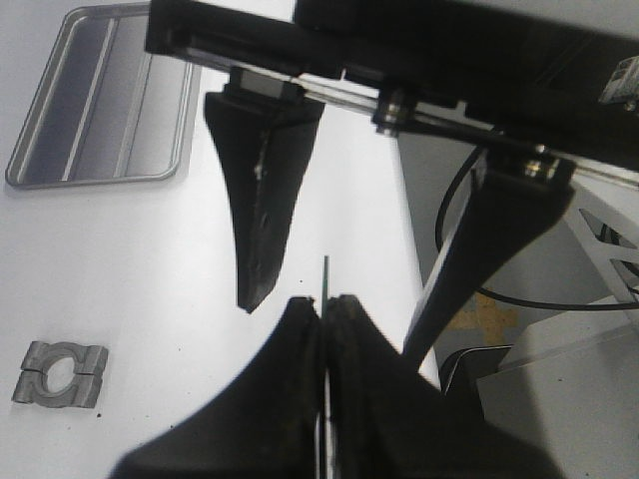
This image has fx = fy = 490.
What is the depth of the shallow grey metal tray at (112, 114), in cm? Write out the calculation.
Actual span ≈ 14.9 cm
Edge pixels: (35, 97), (197, 90)
Span in the image = √((197 - 35)² + (97 - 90)²) = 162 px
Distance from the camera = focal length · actual span / span in the image = 490 · 14.9 / 162 = 45.1 cm
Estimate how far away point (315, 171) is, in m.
0.401
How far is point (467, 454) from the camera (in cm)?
5.7
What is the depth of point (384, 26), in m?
0.109
